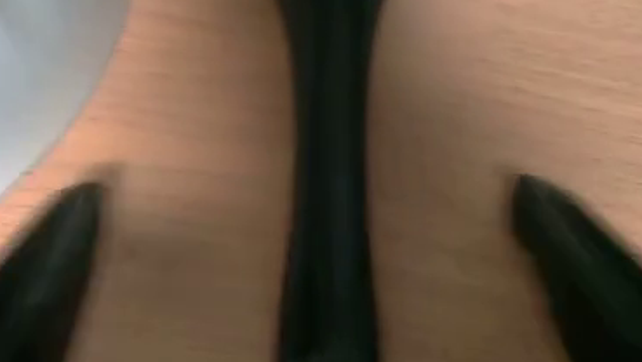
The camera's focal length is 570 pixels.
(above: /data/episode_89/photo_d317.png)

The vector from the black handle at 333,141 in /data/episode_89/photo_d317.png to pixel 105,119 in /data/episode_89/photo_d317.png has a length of 6.7 centimeters.
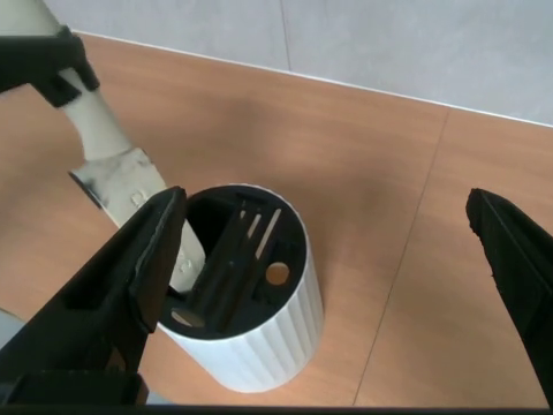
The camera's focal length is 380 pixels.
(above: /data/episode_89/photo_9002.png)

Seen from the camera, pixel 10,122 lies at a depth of 82.0 centimeters.
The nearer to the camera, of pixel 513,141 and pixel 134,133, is pixel 513,141.
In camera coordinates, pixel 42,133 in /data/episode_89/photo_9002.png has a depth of 78.2 centimeters.
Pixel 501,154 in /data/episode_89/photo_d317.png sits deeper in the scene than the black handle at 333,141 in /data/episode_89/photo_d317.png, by 2.2 centimeters.
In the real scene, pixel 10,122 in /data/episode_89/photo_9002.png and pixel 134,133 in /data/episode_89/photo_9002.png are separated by 30.5 centimeters, point to point.
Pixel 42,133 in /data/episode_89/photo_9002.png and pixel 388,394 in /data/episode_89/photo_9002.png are 79.0 centimeters apart.
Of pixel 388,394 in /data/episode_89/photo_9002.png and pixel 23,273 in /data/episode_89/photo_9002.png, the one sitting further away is pixel 23,273 in /data/episode_89/photo_9002.png.
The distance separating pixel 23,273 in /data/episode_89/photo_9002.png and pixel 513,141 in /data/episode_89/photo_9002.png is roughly 79.7 centimeters.
